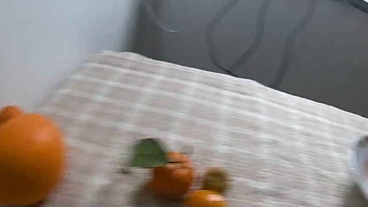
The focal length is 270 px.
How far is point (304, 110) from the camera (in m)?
0.384
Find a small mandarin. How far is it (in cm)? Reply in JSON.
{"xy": [205, 205], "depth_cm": 19.5}
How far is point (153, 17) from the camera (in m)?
0.617
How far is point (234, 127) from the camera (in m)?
0.309
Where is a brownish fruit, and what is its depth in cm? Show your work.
Pixel: (215, 180)
Endpoints: (202, 176), (229, 183)
Span in pixels = √((229 − 202)² + (183 − 176)²) = 28 px
Actual span ≈ 2.4 cm
Distance = focal length × actual span ÷ span in pixels = 270 × 2.4 ÷ 28 = 23.1 cm
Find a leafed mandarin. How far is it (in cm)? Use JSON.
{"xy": [172, 176], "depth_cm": 19.8}
